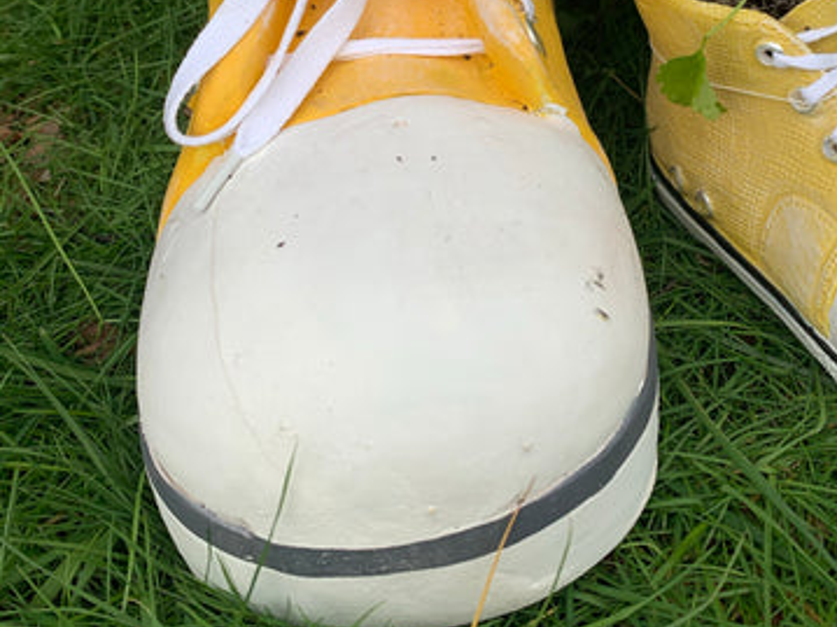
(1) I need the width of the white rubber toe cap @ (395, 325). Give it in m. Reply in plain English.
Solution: 0.16 meters, roughly.
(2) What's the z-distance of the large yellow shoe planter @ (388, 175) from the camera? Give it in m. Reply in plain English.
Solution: I'd say 0.60 meters.
